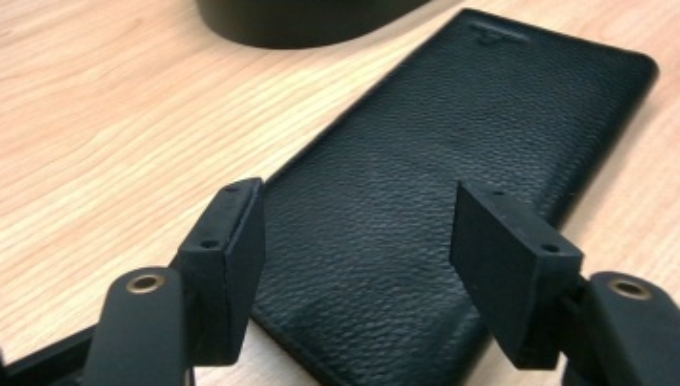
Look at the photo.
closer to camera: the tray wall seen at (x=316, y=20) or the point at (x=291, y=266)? The point at (x=291, y=266)
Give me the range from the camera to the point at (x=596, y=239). Roughly 6.0 in
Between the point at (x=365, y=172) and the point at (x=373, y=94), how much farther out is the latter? Roughly 1.1 in
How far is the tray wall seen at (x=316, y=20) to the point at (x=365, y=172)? Roughly 4.4 in
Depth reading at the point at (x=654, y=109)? Roughly 7.6 in
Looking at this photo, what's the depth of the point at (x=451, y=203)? Roughly 5.7 in
